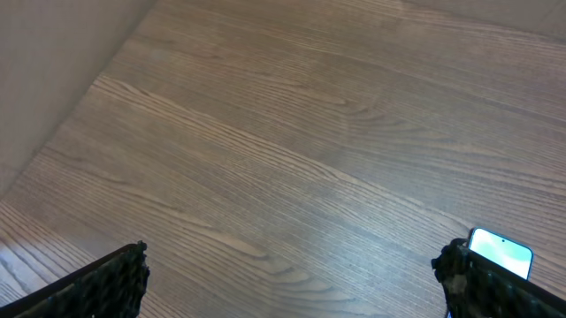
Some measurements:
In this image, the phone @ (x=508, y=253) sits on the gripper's right.
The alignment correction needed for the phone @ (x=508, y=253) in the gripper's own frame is 303 mm right and 211 mm down.
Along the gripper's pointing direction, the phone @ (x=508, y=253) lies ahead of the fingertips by 220 mm.
